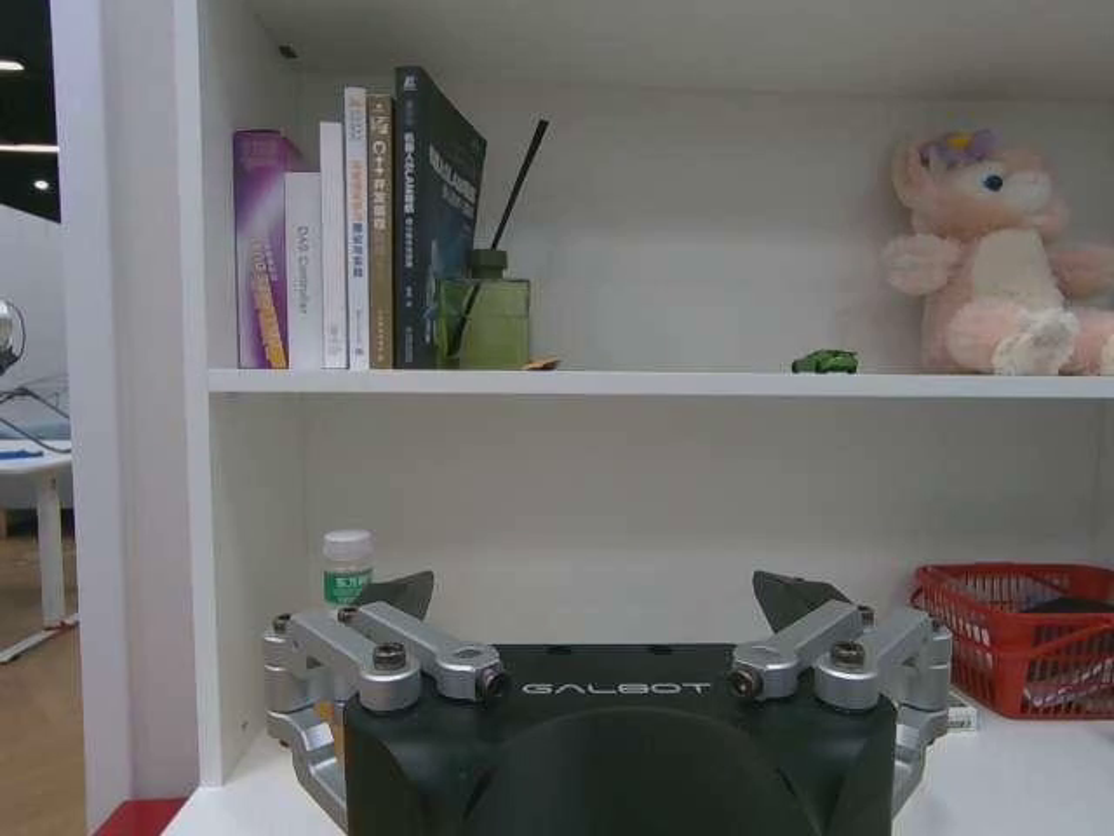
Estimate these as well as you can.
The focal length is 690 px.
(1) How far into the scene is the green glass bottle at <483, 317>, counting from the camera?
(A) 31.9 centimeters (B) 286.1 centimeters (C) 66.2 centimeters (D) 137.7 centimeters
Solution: (C) 66.2 centimeters
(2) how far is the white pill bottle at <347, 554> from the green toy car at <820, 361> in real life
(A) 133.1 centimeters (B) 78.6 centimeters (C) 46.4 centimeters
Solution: (C) 46.4 centimeters
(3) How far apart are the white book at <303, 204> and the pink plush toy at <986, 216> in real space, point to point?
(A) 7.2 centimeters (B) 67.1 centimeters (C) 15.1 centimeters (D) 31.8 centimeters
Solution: (B) 67.1 centimeters
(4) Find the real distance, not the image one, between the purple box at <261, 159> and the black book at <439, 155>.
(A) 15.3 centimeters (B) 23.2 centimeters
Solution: (A) 15.3 centimeters
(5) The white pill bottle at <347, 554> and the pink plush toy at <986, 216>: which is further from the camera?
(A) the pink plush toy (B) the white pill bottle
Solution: (A) the pink plush toy
